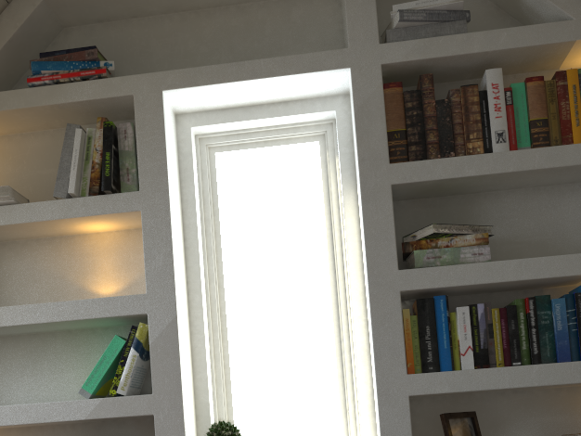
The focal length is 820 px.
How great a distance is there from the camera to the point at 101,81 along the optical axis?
275 centimetres

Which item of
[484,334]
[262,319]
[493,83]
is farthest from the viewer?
[262,319]

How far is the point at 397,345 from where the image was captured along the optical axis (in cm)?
248

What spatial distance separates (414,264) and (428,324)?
0.63 feet

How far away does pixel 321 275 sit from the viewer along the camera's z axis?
9.57 ft

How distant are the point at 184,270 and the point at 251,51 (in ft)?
2.60

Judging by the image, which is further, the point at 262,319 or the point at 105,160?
the point at 262,319

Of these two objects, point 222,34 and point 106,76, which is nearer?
point 106,76

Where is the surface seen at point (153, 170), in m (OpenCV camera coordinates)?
(-0.44, -0.15, 2.67)

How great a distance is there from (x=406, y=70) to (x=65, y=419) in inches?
61.2

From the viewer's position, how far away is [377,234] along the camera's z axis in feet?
8.43

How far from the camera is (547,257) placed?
8.26ft

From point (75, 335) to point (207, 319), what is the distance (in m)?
0.46

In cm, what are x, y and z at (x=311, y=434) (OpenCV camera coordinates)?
(8, 75, 278)

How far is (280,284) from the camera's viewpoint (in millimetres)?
2920

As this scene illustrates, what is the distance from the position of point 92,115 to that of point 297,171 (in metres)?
0.74

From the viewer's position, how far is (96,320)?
261cm

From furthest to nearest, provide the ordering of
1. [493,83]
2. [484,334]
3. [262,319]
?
[262,319] → [493,83] → [484,334]

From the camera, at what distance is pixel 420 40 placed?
8.90 feet

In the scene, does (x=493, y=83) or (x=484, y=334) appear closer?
(x=484, y=334)

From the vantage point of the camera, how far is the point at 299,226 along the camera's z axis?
2.97 meters

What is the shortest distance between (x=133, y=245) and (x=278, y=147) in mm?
640

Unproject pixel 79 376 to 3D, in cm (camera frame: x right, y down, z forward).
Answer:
(-72, 53, 272)
